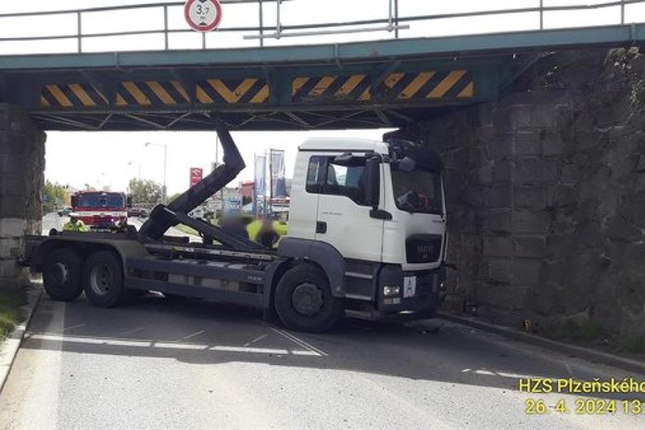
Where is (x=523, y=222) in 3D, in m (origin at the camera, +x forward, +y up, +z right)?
(10.09, -0.13, 3.37)

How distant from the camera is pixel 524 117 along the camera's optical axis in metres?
10.2

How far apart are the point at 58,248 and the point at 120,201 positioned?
54.2 ft

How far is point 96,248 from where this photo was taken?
12.1m

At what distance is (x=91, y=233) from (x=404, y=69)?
7052mm

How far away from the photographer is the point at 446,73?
11211 mm

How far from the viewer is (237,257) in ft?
34.8

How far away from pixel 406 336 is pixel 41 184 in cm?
1034

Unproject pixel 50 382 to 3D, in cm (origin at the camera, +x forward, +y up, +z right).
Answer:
(651, -181, -294)

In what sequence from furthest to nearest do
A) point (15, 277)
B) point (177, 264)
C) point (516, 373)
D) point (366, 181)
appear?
point (15, 277)
point (177, 264)
point (366, 181)
point (516, 373)

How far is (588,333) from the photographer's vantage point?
28.4 feet

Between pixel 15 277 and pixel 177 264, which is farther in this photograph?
pixel 15 277

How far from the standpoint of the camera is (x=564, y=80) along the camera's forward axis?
32.8 feet

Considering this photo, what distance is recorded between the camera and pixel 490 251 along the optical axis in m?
10.5

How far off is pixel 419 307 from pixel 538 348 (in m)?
1.83

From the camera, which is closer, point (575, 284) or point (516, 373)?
point (516, 373)

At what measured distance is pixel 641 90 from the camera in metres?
8.52

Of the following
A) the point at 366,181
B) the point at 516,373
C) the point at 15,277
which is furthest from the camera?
the point at 15,277

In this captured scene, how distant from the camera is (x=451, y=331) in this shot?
399 inches

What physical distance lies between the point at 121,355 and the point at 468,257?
6.38 metres

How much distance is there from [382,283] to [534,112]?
13.3 feet

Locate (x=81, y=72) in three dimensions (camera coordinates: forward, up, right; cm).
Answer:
(1209, 286, -485)

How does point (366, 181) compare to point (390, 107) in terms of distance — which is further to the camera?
point (390, 107)
